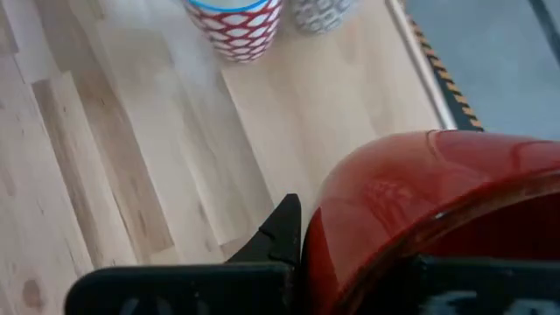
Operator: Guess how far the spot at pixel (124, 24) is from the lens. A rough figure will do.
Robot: Approx. 33 centimeters.
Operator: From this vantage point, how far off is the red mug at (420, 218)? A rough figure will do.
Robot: Approx. 6 centimeters.
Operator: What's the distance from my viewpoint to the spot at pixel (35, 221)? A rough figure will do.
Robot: Approx. 31 centimeters.
